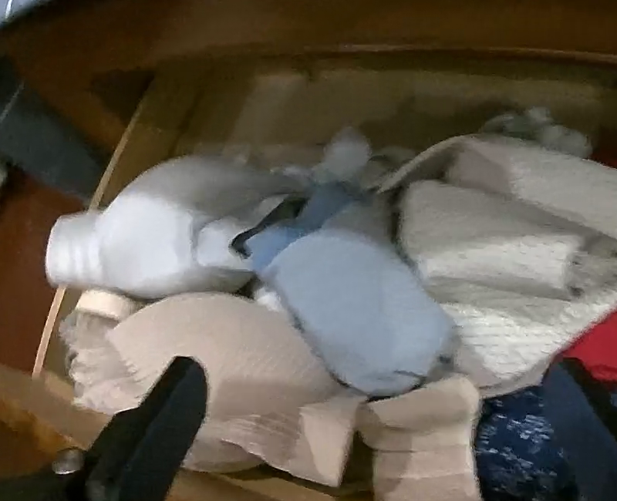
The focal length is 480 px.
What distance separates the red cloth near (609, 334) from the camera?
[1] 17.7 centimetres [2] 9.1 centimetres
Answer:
[1] 17.7 centimetres
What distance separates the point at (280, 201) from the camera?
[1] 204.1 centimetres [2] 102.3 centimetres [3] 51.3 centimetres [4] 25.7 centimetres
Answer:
[4] 25.7 centimetres
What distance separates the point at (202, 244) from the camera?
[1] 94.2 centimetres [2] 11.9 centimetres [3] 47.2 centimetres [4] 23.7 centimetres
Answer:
[4] 23.7 centimetres
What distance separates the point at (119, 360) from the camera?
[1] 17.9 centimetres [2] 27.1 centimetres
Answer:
[1] 17.9 centimetres
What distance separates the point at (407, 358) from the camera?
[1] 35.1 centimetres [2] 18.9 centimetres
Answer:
[2] 18.9 centimetres
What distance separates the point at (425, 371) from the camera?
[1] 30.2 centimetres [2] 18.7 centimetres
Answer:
[2] 18.7 centimetres
